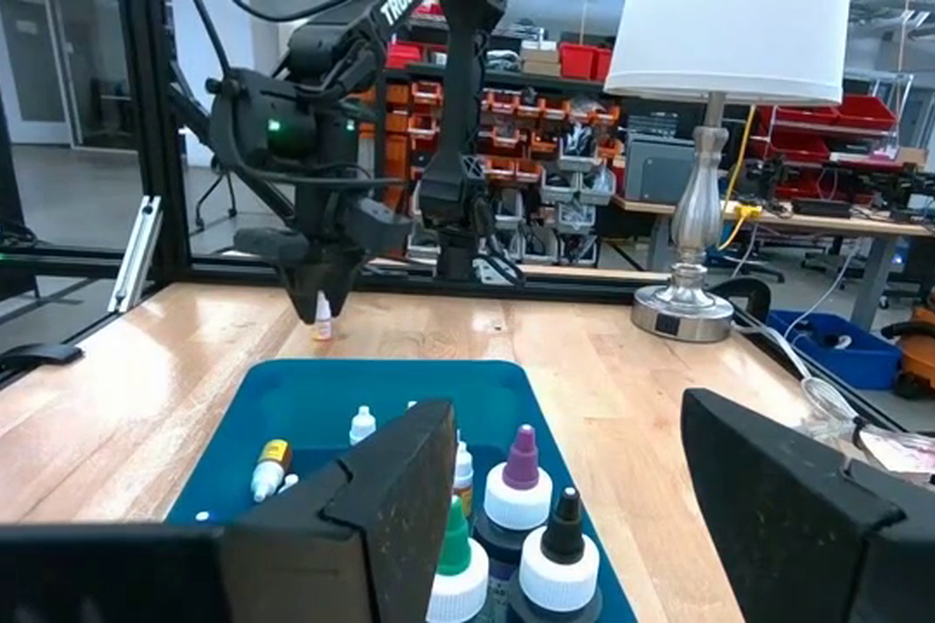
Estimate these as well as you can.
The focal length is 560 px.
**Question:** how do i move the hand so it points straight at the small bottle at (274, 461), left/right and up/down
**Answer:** left 164 mm, down 158 mm

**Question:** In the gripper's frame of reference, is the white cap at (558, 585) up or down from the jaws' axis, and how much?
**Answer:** down 97 mm

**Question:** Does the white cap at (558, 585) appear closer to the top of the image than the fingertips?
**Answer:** no

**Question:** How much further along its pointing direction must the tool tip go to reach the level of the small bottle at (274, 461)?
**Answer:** 205 mm

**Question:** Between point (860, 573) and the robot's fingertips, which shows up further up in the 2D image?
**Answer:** the robot's fingertips

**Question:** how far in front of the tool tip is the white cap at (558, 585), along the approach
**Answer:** 48 mm

